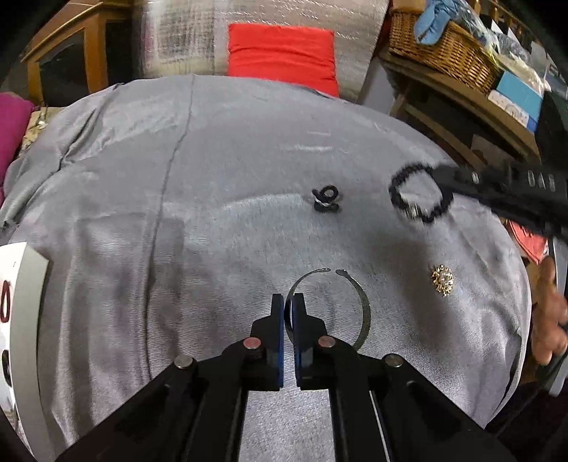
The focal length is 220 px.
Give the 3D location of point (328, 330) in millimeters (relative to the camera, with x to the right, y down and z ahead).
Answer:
(36, 69, 161)

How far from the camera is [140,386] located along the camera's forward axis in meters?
0.109

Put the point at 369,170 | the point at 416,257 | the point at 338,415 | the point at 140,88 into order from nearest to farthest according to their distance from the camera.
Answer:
1. the point at 338,415
2. the point at 416,257
3. the point at 369,170
4. the point at 140,88

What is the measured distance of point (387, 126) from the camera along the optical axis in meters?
0.488

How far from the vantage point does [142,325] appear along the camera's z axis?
0.139 m

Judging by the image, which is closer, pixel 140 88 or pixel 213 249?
pixel 213 249

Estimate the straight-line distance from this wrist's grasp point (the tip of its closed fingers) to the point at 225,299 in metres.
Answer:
0.062

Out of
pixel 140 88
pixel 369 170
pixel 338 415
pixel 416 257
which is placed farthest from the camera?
pixel 140 88

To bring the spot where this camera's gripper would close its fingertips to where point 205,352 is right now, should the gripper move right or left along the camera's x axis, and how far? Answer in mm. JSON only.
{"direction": "left", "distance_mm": 58}

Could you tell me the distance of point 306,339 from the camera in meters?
0.083

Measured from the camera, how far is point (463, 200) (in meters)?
0.333

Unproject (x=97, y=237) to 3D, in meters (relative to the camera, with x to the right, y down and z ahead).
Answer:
(-0.203, -0.007, 0.174)

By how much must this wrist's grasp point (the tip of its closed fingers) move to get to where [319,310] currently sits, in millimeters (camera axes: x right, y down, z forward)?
(30, 20, 41)

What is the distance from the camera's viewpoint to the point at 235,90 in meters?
0.448

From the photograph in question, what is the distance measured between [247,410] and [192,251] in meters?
0.146

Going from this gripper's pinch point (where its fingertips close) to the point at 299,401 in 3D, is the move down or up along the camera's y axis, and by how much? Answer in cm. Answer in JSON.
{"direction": "down", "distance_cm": 7.8}

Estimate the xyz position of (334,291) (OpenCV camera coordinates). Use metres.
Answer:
(0.045, 0.041, 0.183)

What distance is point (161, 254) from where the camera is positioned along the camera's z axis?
0.184m

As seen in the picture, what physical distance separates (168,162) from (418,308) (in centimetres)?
36.3

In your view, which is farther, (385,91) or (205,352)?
(385,91)

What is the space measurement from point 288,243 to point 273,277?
39 millimetres

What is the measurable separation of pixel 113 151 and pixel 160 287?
0.321 meters

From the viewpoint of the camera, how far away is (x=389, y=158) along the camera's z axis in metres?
0.355

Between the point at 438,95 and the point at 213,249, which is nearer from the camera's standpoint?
the point at 213,249

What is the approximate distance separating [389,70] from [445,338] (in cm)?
114.5

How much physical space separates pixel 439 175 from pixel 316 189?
13.7 centimetres

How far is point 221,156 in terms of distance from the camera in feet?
0.952
